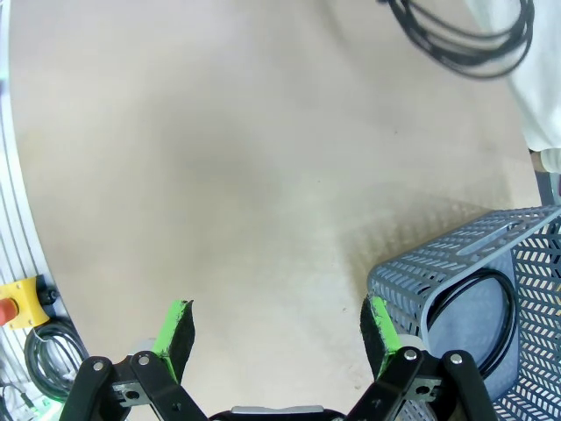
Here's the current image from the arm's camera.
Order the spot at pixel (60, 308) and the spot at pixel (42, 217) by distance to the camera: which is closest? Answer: The spot at pixel (42, 217).
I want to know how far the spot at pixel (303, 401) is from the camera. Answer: 30.6 centimeters.
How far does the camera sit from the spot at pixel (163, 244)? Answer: 28.6 centimeters.
